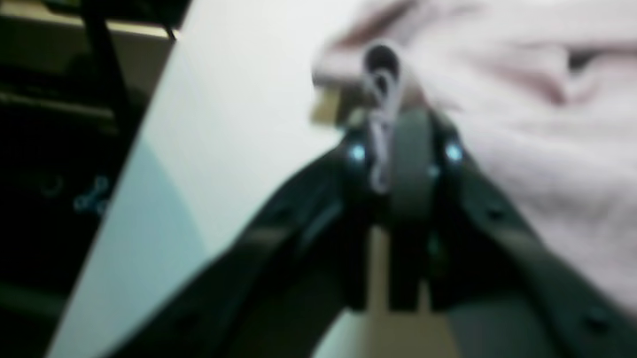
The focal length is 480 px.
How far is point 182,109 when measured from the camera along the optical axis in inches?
14.03

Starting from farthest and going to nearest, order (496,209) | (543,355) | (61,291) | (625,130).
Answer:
(61,291) → (625,130) → (496,209) → (543,355)

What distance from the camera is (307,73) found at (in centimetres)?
34.3

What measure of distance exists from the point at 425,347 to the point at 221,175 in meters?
0.170

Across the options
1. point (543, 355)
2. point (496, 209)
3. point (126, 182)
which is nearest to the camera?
point (543, 355)

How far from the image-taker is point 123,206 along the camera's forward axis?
1.115ft

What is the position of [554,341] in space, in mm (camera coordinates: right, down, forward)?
(30, 21, 58)

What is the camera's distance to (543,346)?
0.061 metres

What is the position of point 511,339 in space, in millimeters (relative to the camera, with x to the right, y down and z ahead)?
(30, 25, 71)

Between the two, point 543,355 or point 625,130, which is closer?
point 543,355

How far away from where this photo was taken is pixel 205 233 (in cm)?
31.9

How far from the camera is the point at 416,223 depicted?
9.3 centimetres

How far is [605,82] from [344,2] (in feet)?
0.634

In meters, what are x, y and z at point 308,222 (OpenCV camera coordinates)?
(-0.001, 0.008, 0.086)

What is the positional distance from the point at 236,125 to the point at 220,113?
0.016 metres

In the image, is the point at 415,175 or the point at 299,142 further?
the point at 299,142

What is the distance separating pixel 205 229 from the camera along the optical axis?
1.050ft

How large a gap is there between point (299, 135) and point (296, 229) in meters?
0.247

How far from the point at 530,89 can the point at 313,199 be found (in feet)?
0.691

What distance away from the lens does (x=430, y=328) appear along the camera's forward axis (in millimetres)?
266

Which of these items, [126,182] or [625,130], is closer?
[625,130]

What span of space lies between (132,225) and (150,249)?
2.2cm

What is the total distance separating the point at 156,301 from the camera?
31.2 centimetres
